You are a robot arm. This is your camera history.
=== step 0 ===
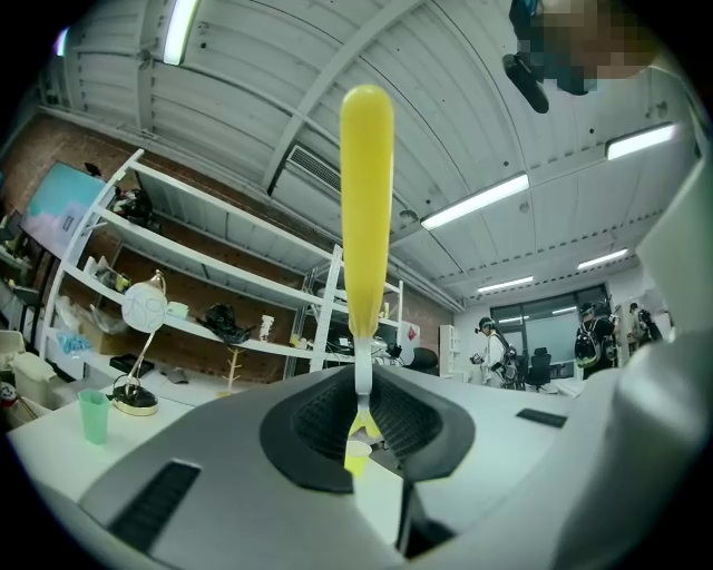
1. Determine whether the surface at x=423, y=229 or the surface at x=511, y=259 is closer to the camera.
The surface at x=423, y=229
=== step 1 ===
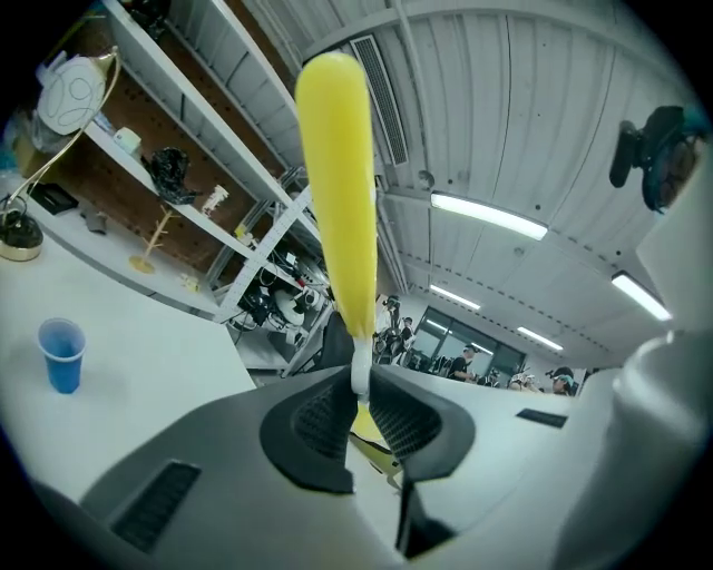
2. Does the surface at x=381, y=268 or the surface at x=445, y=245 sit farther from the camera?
The surface at x=381, y=268
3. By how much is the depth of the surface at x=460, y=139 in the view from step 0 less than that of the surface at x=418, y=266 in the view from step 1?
2.73 metres
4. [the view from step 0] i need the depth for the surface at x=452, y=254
Approximately 3.05 metres
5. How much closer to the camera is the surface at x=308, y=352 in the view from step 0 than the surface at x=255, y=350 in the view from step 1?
0.34 metres
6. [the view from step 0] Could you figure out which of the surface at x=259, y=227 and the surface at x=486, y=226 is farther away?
The surface at x=486, y=226
